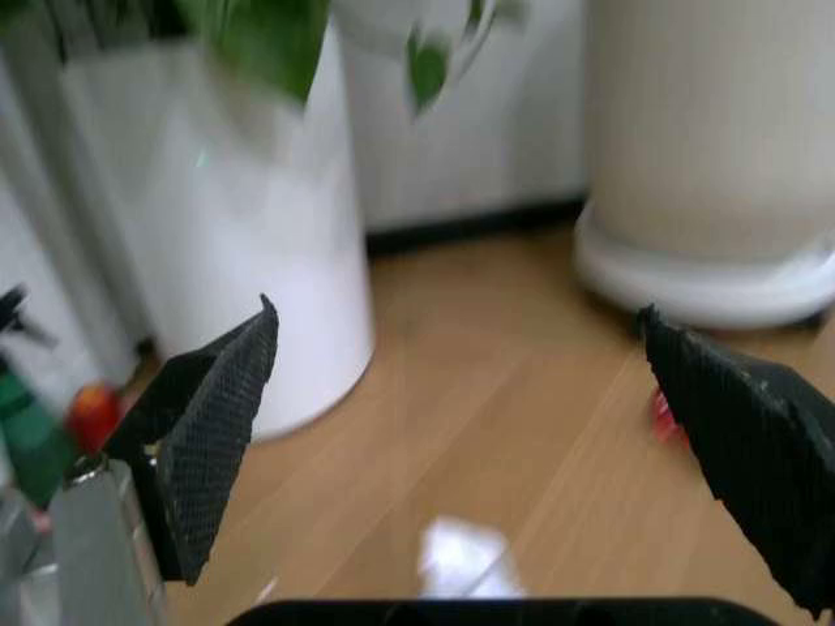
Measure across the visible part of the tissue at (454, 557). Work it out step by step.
Actual size ≈ 9.0 cm
Edges: (420, 557), (509, 557)
Size in pixels = 509 - 420 = 89 px
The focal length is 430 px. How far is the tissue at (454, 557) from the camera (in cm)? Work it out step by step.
Depth = focal length · actual size / size in pixels = 430 · 9.0 / 89 = 43.5 cm
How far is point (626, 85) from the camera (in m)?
0.612
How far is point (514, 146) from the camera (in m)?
0.990
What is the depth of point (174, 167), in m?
0.477
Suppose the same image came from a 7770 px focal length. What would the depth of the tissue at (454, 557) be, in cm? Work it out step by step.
Depth = focal length · actual size / size in pixels = 7770 · 9.0 / 89 = 785.7 cm
